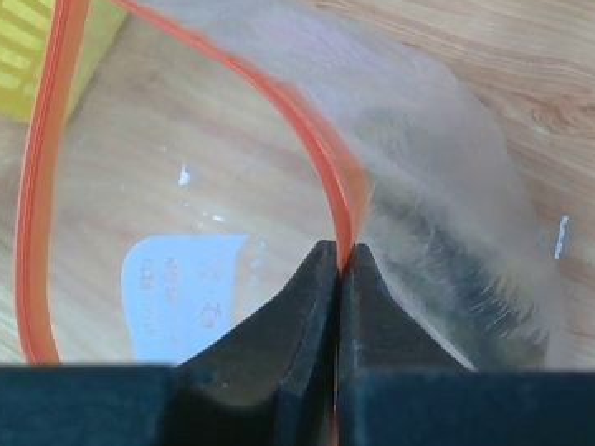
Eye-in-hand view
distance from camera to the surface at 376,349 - 8.6 cm
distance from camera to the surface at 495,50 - 39.6 cm
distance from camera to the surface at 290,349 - 8.7 cm
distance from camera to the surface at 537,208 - 36.8 cm
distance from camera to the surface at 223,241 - 43.6 cm
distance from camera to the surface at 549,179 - 36.9 cm
